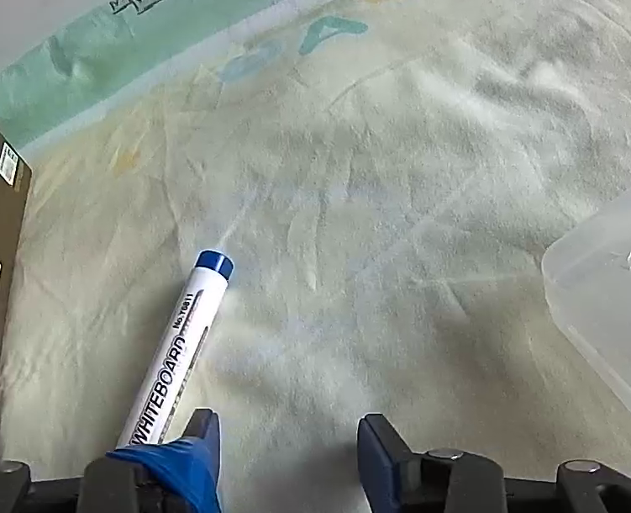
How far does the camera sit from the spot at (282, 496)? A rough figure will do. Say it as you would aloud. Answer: six inches
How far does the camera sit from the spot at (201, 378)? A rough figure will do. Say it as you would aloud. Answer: eight inches
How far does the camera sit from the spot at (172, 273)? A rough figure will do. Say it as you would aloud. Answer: nine inches
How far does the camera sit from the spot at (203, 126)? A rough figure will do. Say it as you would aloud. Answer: twelve inches
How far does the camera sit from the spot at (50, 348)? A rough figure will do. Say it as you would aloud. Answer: ten inches
